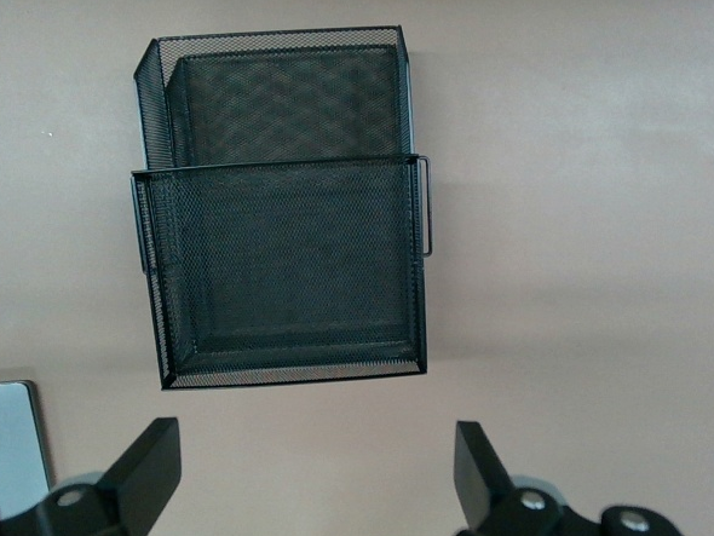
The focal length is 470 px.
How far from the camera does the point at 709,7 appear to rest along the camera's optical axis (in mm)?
529

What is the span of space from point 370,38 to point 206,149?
8.92 inches

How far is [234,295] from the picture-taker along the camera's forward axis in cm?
56.1

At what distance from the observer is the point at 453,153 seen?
0.55 m

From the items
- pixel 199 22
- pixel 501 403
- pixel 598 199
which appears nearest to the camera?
pixel 199 22

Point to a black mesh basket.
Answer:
[280,201]

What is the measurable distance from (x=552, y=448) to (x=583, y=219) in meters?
0.30

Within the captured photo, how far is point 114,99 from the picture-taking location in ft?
1.73

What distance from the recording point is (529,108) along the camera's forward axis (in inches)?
21.37

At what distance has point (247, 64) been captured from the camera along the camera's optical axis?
20.57 inches

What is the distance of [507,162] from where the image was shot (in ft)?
1.81

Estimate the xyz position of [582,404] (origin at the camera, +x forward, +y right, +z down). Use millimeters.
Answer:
(609, 293, 177)

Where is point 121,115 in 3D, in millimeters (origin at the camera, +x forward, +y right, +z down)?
(530, -271, -176)

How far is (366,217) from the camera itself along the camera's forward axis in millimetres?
550

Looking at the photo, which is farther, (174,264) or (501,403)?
(501,403)

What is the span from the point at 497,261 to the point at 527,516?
49.5 cm

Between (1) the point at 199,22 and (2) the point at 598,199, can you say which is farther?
(2) the point at 598,199

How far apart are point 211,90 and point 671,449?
0.74 meters
